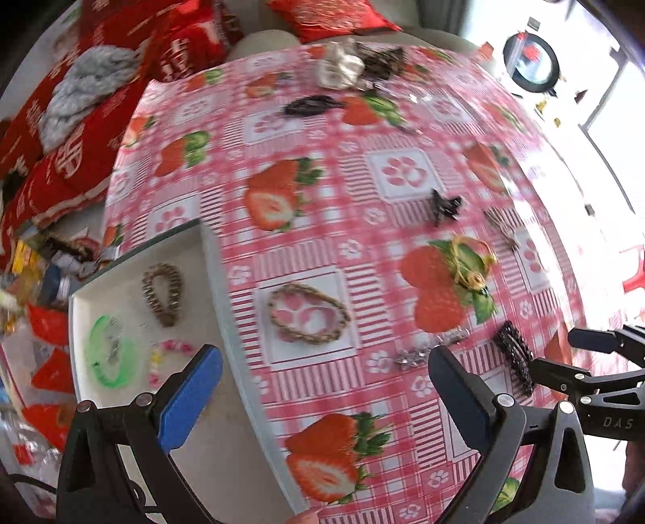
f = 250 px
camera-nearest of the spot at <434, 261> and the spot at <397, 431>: the spot at <397, 431>
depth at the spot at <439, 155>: 24 cm
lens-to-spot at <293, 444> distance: 16 cm
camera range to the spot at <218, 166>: 25 cm
